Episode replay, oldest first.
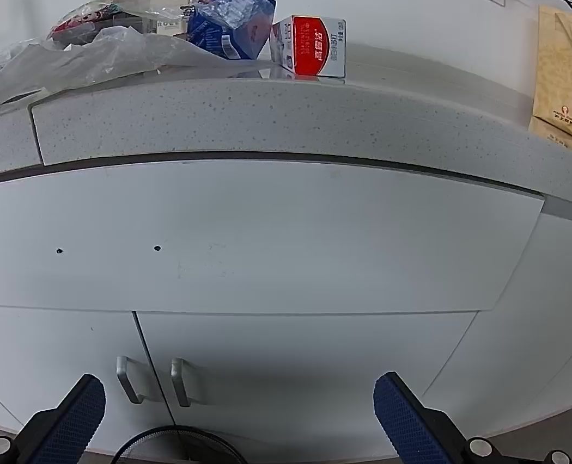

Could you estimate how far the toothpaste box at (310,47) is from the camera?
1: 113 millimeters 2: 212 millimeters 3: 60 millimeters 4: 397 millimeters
2
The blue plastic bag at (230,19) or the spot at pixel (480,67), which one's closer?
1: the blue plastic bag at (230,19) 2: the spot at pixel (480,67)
1
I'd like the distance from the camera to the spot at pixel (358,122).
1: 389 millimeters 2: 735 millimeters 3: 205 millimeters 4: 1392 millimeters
3
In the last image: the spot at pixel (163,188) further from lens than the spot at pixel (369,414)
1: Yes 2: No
2
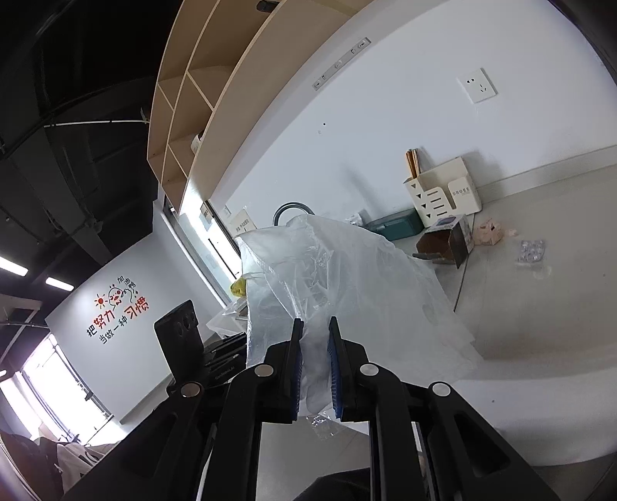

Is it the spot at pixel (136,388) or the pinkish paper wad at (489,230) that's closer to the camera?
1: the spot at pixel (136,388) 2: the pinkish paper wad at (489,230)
2
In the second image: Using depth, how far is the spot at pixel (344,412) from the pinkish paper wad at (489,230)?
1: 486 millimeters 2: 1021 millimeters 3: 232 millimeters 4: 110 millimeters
1
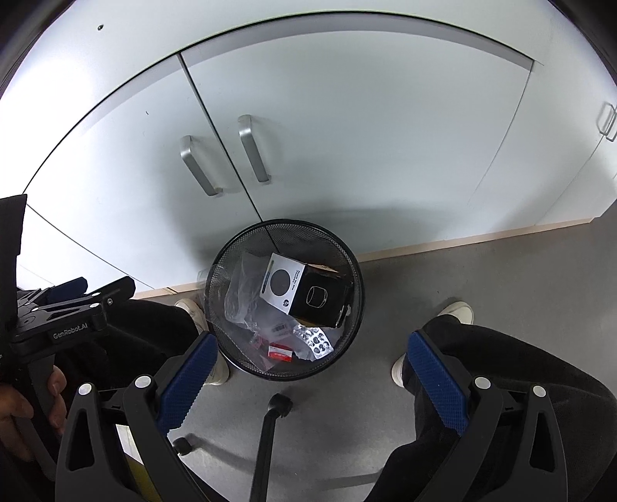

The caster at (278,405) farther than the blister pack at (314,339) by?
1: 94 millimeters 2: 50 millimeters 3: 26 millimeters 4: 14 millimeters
1
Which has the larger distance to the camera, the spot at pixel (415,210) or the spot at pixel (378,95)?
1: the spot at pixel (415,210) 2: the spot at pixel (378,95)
1
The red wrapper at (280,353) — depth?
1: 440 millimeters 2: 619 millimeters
1
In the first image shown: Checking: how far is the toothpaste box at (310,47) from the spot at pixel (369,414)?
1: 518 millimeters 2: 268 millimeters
1
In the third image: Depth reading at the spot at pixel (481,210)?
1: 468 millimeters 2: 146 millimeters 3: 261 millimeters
1
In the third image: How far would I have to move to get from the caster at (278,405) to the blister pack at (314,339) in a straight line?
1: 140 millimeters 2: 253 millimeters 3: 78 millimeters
2
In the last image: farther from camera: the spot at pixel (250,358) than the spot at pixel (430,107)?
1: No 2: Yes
2
